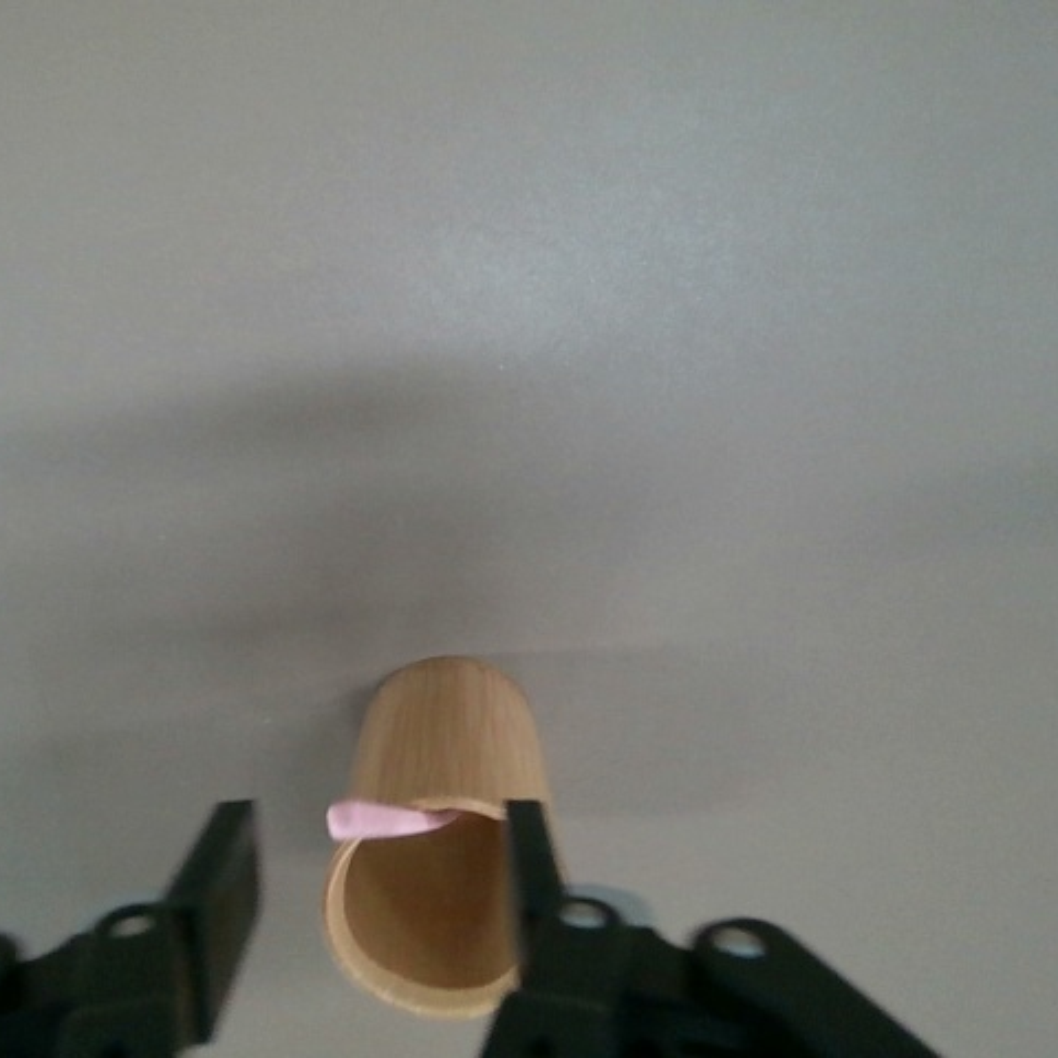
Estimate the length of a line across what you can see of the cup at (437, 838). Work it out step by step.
Real size ≈ 14.1 cm
Opposite edges: (407, 1007), (469, 660)
Apparent size = √((469 − 407)² + (1007 − 660)²) = 352 px
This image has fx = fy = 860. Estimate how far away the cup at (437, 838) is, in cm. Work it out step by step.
Distance from the camera = focal length × real size / apparent size = 860 × 14.1 / 352 = 34.4 cm
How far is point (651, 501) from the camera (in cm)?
36.8
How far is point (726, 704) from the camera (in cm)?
38.8
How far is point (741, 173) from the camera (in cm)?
33.7
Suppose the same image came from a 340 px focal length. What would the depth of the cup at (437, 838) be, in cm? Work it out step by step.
Distance from the camera = focal length × real size / apparent size = 340 × 14.1 / 352 = 13.6 cm
